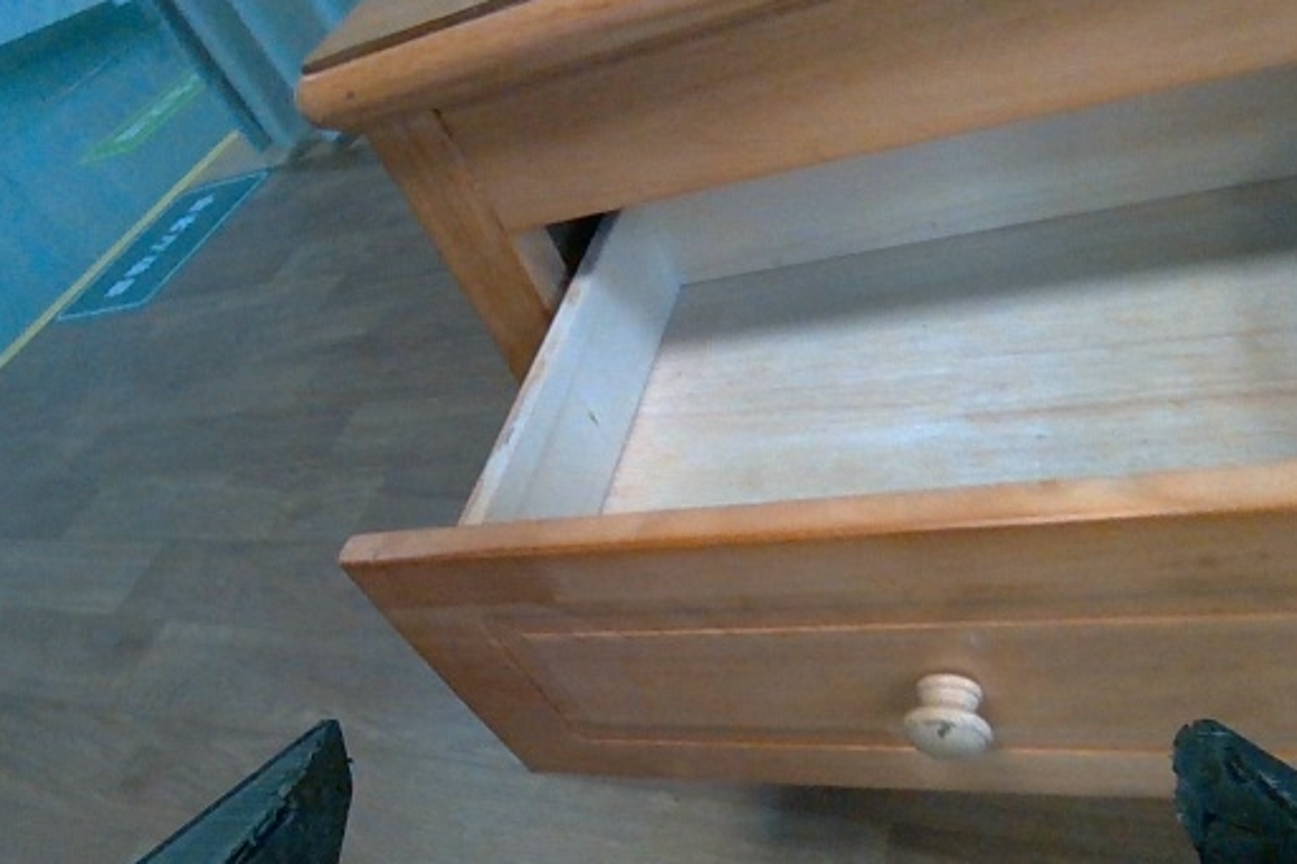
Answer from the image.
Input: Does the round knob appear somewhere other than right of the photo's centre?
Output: No
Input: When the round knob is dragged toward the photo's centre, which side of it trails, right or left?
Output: Right
